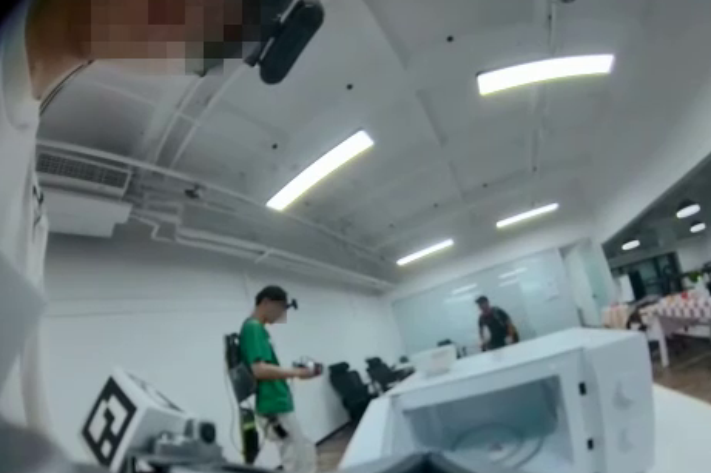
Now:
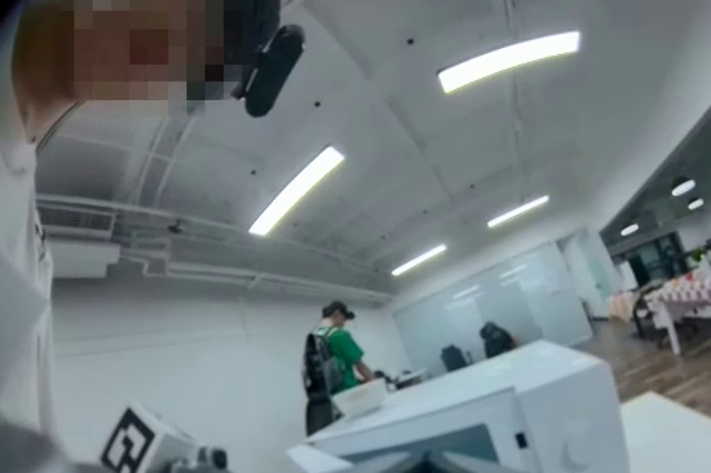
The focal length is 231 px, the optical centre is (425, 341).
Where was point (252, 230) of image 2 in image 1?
[269, 204]
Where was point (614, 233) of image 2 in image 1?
[615, 247]
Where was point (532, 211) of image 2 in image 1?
[540, 217]
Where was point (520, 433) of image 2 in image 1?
[582, 383]
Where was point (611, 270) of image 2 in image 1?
[610, 282]
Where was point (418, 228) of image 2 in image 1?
[427, 221]
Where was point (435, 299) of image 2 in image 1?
[436, 293]
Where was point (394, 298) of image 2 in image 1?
[395, 287]
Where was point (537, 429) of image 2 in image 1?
[599, 376]
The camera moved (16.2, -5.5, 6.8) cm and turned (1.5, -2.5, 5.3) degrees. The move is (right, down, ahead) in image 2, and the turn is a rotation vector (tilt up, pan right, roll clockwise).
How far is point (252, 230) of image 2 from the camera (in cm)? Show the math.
Same point in image 1: (269, 204)
Lens distortion: too large to triangulate
Depth: about 188.2 cm
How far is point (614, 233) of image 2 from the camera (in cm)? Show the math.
Same point in image 1: (615, 247)
Lens distortion: too large to triangulate
Depth: about 417.3 cm
